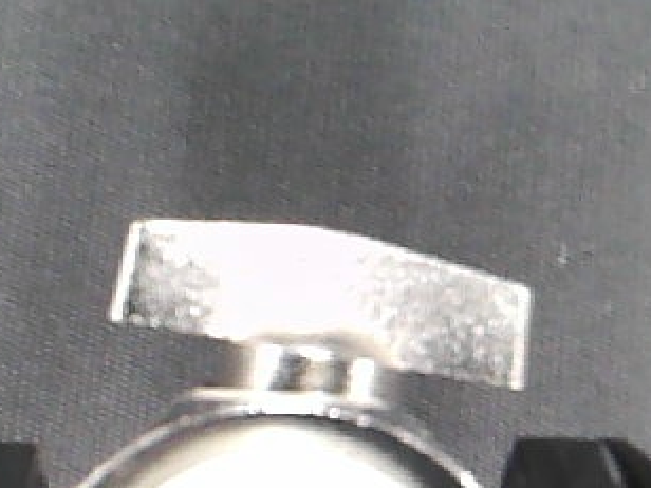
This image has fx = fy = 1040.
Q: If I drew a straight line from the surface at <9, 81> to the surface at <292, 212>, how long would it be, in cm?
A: roughly 7.8 cm
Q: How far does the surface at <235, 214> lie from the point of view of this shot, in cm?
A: roughly 26.0 cm
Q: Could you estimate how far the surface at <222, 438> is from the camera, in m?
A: roughly 0.100 m
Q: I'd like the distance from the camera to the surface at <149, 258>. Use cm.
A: roughly 12.0 cm
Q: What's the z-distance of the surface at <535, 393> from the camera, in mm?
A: roughly 261 mm
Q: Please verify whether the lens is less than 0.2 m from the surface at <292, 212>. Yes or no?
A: no
